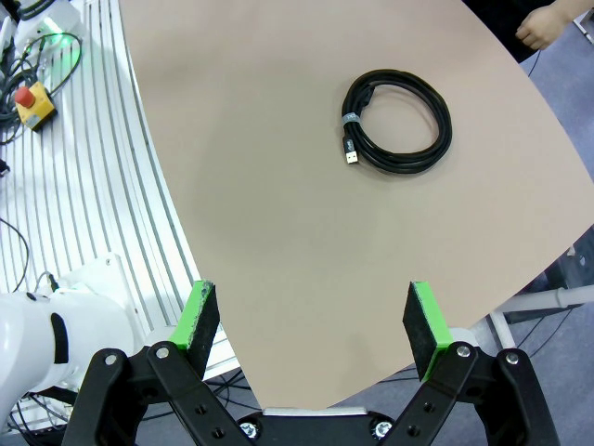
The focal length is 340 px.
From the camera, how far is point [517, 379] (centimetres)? 7.9
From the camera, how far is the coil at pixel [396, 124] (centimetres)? 40.4
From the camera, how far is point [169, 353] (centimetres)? 9.3
